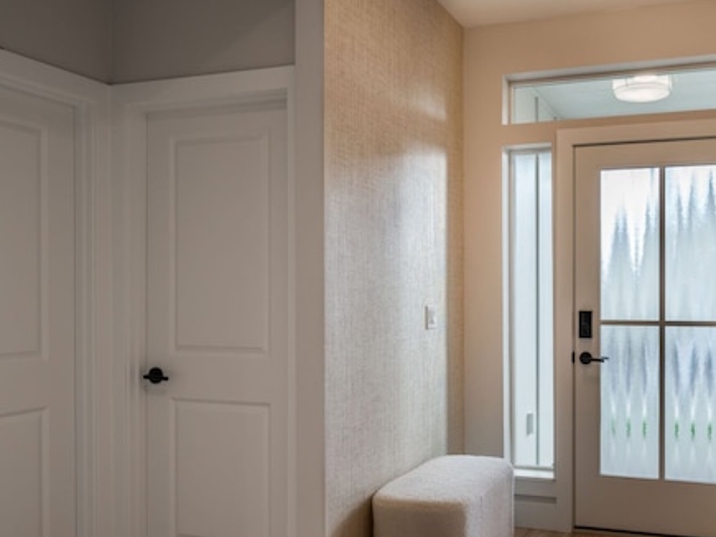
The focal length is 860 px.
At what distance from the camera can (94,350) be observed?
331 cm

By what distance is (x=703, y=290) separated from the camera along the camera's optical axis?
399cm

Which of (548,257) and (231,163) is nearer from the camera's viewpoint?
(231,163)

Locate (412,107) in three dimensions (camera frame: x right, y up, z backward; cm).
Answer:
(24, 70, -378)

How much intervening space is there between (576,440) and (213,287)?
2004 mm

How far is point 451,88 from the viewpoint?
431 cm

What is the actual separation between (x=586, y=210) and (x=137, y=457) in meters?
2.39

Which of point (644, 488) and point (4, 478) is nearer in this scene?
point (4, 478)

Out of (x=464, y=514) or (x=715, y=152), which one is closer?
(x=464, y=514)

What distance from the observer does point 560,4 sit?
4100 mm

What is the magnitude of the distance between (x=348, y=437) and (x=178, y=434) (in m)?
0.73

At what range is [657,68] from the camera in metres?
4.18

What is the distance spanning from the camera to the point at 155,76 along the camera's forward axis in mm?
3351

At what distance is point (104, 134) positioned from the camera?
336cm

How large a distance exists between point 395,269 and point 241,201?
0.71 metres

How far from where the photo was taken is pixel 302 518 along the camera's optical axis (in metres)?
2.93

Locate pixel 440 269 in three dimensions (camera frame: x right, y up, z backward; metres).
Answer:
(0.40, 0.00, -4.11)

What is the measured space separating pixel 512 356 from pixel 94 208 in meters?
2.27

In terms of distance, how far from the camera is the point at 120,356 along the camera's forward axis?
335cm

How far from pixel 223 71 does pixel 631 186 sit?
2.06 metres

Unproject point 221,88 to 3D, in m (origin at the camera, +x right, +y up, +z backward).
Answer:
(-0.51, 0.67, -3.22)
